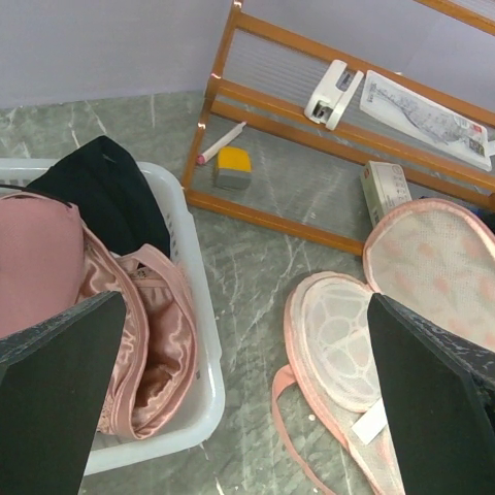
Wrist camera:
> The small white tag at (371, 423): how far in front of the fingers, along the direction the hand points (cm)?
about 7.6 centimeters
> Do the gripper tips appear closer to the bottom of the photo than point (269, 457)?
no
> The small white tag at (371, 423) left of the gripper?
no
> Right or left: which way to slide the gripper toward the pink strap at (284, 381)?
right
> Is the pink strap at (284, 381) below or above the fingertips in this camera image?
below
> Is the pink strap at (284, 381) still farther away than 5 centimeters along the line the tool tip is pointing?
yes
